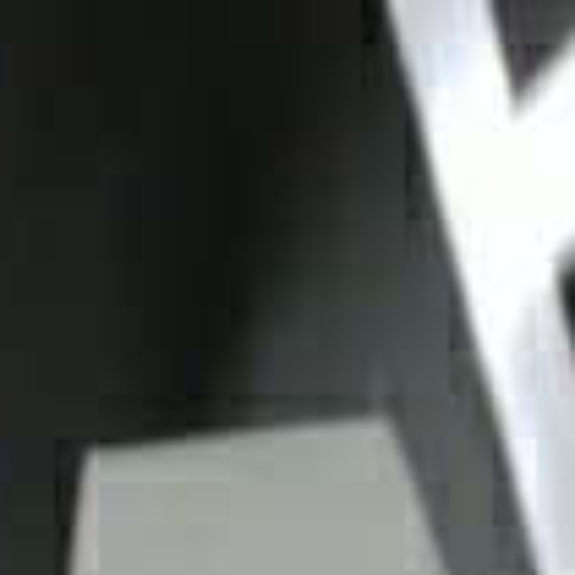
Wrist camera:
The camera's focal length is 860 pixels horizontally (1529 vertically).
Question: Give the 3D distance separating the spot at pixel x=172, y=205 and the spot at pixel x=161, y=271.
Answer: 0.2in

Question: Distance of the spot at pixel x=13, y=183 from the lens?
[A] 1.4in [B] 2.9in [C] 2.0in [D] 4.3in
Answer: [D]

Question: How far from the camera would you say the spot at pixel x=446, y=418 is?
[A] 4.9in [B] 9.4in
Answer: [A]

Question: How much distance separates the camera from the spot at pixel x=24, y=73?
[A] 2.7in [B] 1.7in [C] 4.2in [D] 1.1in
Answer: [C]

